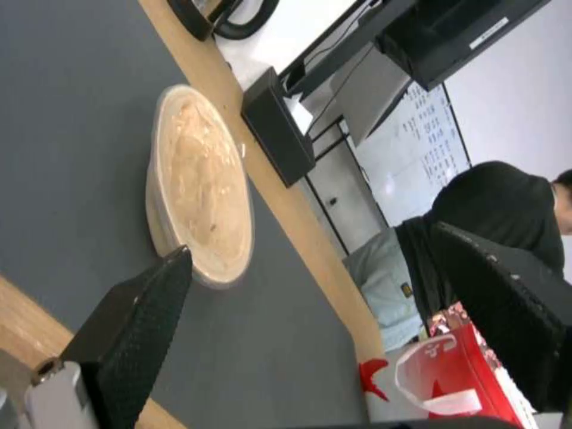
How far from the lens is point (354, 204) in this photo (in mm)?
3389

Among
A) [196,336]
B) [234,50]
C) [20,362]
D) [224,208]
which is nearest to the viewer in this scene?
[20,362]

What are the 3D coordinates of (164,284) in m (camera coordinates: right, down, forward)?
(-0.039, 0.016, 0.094)

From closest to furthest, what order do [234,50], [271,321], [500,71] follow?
[271,321] < [234,50] < [500,71]

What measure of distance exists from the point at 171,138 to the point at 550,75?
344.3 cm

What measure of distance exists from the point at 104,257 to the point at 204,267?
82mm

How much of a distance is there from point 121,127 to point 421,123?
2.972 m

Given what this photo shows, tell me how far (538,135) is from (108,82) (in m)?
3.576

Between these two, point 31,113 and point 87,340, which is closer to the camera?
point 87,340

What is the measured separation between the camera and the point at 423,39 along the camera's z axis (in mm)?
741

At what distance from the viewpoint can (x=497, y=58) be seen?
251.6 cm

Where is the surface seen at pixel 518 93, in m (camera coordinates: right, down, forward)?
(2.144, -0.883, 2.601)

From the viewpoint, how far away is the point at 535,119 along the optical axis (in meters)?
2.662

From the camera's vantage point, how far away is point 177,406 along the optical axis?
0.822 ft

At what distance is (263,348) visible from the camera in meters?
0.407

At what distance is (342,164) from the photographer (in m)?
3.199

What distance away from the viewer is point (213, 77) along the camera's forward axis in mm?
621

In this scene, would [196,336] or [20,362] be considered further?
[196,336]

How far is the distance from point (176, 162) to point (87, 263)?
0.135 meters

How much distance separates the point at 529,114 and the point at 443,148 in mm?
762

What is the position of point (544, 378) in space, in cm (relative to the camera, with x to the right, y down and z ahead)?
(6.6, 3.0, 7.2)

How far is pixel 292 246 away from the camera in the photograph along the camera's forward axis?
2.130 ft

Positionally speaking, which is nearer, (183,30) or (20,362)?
(20,362)
